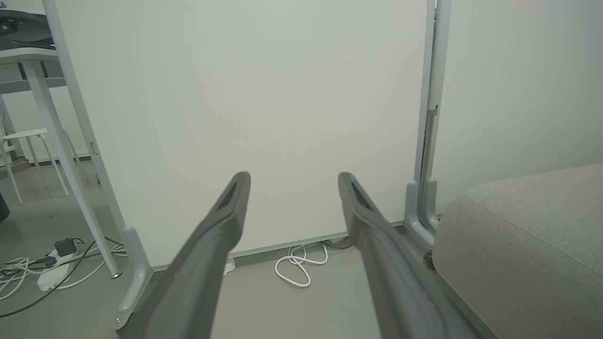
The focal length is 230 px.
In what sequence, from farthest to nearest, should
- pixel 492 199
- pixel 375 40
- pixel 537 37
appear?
pixel 537 37, pixel 375 40, pixel 492 199

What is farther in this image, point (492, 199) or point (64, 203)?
point (64, 203)

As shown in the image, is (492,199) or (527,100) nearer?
(492,199)

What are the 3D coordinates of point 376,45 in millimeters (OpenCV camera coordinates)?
(215, -337, 651)

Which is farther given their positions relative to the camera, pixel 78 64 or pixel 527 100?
pixel 527 100

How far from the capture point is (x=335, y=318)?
61.7 centimetres

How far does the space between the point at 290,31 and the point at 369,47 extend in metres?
0.228

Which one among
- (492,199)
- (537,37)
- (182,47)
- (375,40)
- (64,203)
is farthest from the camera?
(64,203)

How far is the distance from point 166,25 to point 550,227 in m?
0.898

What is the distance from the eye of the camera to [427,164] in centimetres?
81.5

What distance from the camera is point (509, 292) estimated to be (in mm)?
392

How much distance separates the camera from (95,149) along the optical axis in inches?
23.81

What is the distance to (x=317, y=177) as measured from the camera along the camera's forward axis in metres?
0.751

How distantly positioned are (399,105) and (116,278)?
45.94 inches

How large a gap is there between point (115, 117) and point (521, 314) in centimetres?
97.5

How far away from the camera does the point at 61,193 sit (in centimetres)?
169.8

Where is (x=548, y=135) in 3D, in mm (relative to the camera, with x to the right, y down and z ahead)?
(986, -110, 872)

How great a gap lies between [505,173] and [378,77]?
693 mm

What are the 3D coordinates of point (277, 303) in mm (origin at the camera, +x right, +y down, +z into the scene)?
(-72, 420, 676)

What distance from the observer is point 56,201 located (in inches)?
62.20

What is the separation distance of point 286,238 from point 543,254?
64.7 cm

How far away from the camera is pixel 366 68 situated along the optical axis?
66.8 cm

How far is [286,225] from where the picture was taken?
78.8cm
